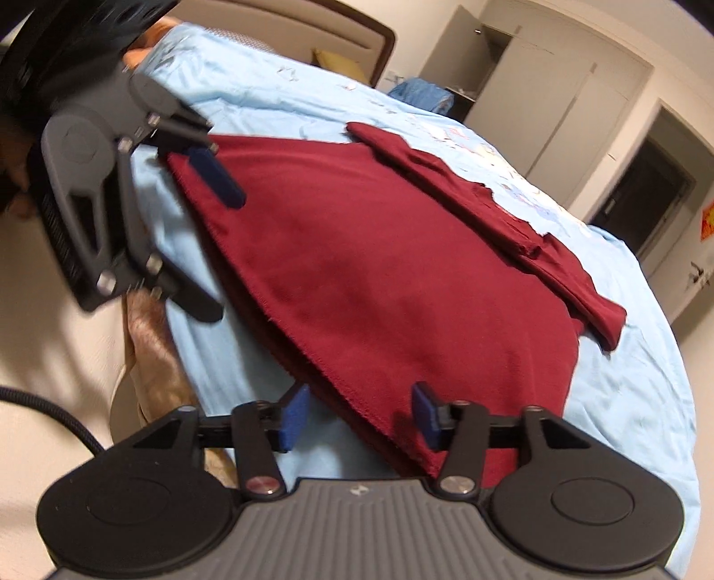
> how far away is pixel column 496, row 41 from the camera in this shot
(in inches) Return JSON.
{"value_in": 94.5}
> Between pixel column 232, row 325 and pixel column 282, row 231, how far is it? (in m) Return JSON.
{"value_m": 0.083}
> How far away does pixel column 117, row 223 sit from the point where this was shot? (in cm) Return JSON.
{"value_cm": 10.9}
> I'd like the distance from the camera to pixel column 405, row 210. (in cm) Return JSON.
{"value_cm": 31.9}
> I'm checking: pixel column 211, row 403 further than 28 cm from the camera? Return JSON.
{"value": false}
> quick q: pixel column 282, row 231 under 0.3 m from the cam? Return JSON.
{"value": true}
